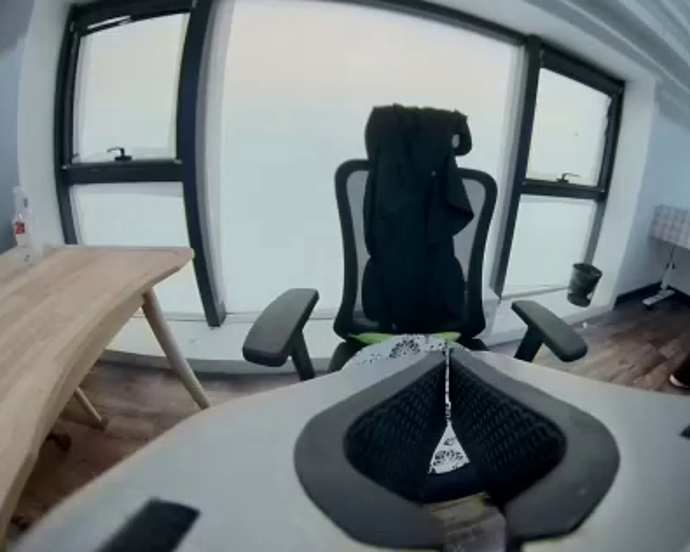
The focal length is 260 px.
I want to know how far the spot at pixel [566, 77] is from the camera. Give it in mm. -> 882 millimeters or so.
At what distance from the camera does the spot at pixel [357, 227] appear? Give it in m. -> 0.779 meters.
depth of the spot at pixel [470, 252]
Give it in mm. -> Depth: 746 millimeters.
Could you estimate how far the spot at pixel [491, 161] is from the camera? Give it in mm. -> It's roughly 1185 millimeters from the lens.
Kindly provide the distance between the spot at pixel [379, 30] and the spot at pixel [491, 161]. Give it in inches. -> Around 35.6 inches, point to point.
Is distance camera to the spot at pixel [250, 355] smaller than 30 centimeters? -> no
